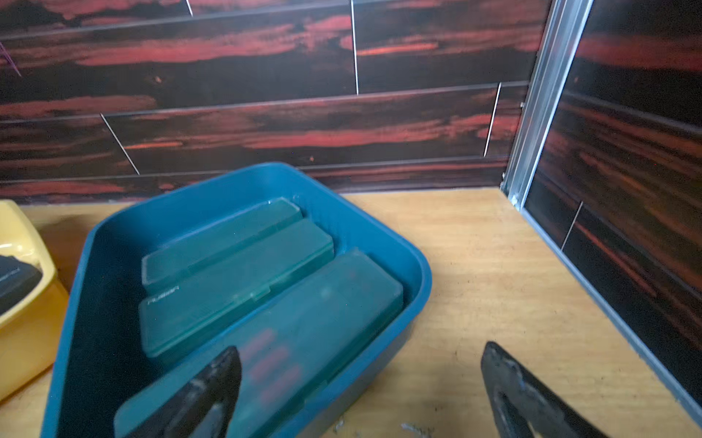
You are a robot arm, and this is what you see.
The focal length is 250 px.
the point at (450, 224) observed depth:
358 mm
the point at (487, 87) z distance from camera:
381 mm
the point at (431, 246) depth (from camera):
325 mm
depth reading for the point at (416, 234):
347 mm
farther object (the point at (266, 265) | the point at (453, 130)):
the point at (453, 130)
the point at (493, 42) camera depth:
352 mm
